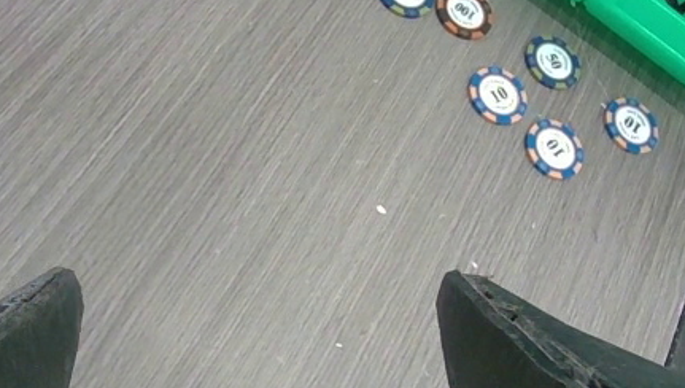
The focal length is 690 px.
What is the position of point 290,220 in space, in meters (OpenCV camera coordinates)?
(-0.029, 0.014, 0.369)

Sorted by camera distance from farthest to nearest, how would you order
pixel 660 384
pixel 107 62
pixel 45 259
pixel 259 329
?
pixel 107 62 → pixel 259 329 → pixel 45 259 → pixel 660 384

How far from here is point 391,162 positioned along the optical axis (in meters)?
0.40

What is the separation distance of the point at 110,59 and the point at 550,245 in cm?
27.6

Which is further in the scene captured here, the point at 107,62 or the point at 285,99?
the point at 285,99

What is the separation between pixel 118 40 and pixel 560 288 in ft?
0.95

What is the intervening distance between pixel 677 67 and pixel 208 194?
1.047 feet

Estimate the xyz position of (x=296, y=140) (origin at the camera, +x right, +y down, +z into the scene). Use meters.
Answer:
(-0.027, -0.030, 0.388)

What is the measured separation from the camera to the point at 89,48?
1.197 feet

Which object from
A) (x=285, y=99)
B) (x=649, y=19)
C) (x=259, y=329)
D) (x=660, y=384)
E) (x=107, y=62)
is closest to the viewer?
(x=660, y=384)

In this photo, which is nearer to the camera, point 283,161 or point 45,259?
point 45,259

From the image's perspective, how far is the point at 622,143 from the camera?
0.47m

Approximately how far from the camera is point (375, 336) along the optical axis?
0.36 m

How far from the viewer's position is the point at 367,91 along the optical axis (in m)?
0.41

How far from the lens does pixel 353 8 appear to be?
433 mm

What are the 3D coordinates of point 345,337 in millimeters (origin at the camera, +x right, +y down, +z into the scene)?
(1, 75, 357)

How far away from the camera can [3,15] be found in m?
0.35

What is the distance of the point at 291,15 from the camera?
0.42 metres

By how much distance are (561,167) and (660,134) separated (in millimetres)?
91

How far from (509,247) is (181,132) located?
19.9cm

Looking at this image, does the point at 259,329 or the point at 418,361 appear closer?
the point at 259,329

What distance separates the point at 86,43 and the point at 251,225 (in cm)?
13.5

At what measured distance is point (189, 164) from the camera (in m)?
0.36
